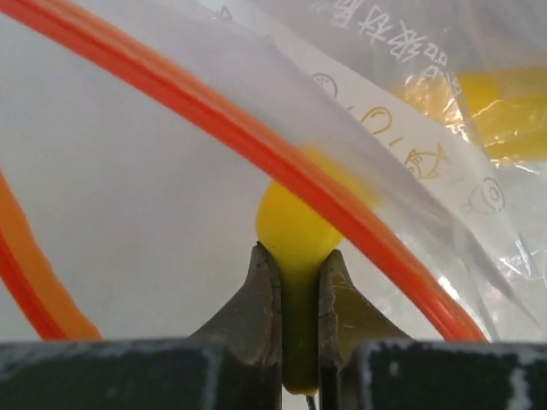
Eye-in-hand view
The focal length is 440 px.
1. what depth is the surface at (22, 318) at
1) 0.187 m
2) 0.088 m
1
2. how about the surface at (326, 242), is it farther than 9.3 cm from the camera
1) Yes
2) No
1
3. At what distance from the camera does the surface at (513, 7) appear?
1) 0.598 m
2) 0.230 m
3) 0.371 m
2
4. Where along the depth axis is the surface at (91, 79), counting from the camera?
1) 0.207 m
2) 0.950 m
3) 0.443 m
1
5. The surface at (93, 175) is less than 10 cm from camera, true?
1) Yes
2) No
2
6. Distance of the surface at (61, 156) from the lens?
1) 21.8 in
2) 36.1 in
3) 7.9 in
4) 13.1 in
3
